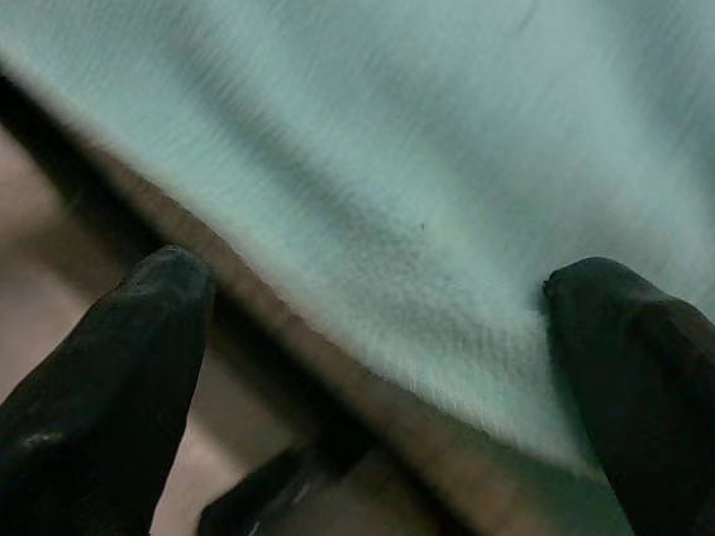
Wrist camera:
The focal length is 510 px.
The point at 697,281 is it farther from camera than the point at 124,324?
yep
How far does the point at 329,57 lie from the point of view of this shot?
approximately 10.0 cm
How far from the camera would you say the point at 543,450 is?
approximately 9.2 cm
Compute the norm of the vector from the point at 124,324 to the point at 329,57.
approximately 6.4 cm
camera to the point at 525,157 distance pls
approximately 10.0 cm
